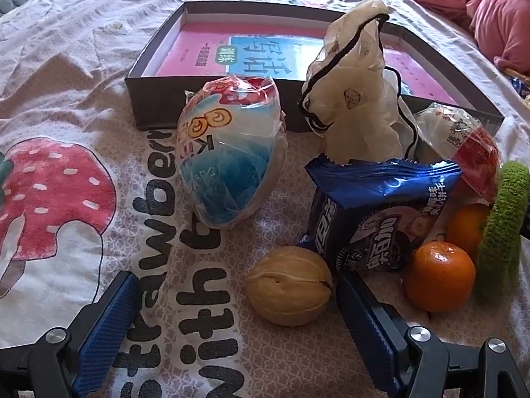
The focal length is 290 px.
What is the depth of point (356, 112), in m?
0.106
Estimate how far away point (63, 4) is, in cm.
38.7
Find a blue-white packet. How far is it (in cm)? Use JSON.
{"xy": [232, 160], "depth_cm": 10.7}
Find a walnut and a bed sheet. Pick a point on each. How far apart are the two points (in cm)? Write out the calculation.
Walnut: at (289, 291), depth ≈ 10.1 cm
Bed sheet: at (33, 165), depth ≈ 14.1 cm
Offset in the image plane ≈ 15.0 cm
Depth offset = 14.1 - 10.1 = 4.0 cm
Distance = sqrt(offset in the image plane^2 + depth offset^2) = sqrt(15.0^2 + 4.0^2) = 15.5 cm
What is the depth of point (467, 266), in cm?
10.5
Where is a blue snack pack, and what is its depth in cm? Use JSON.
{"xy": [379, 217], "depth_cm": 9.6}
